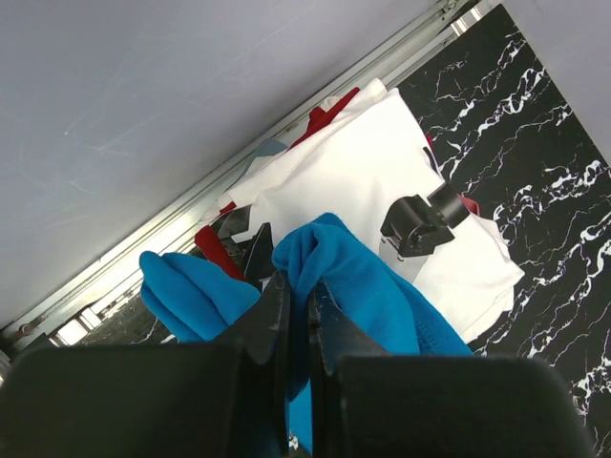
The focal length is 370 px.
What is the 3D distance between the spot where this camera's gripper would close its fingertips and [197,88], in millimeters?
136

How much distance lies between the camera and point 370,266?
0.148 metres

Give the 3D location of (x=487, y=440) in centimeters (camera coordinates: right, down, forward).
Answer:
(1.4, 1.6, 2.9)

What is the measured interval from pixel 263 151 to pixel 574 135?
17.49 inches

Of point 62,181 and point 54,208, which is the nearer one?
point 62,181

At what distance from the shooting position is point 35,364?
3.3 centimetres

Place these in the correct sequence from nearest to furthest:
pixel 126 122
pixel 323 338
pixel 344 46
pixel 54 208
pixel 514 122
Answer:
1. pixel 323 338
2. pixel 126 122
3. pixel 54 208
4. pixel 344 46
5. pixel 514 122

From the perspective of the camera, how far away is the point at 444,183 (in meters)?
0.352

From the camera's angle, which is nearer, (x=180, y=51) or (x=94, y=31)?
(x=94, y=31)

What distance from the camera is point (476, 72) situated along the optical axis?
493 millimetres

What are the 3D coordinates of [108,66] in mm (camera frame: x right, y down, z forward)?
(-75, -63, 139)

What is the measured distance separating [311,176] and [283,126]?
17.9 cm

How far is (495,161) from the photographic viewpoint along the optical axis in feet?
1.628

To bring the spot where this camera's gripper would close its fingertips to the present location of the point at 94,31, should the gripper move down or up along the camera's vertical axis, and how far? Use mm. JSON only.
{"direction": "up", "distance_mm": 84}

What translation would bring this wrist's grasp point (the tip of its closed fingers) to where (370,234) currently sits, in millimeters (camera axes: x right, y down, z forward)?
(60, -18, 192)

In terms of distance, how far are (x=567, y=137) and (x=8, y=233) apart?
64.0 cm

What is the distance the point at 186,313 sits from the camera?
0.157 m

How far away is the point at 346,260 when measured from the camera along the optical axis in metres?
0.140

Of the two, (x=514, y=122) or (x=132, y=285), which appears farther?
(x=514, y=122)

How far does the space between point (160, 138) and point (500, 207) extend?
0.437 metres

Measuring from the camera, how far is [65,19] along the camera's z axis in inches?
4.21

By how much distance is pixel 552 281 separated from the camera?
512mm

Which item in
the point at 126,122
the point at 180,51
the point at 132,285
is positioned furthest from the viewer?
the point at 132,285

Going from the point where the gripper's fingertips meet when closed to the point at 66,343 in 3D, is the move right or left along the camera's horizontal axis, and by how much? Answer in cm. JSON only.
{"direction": "left", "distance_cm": 2.0}

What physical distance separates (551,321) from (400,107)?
0.385 metres

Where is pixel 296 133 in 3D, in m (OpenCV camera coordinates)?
(-0.014, -0.129, 0.484)

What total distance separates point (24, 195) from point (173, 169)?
0.515 feet
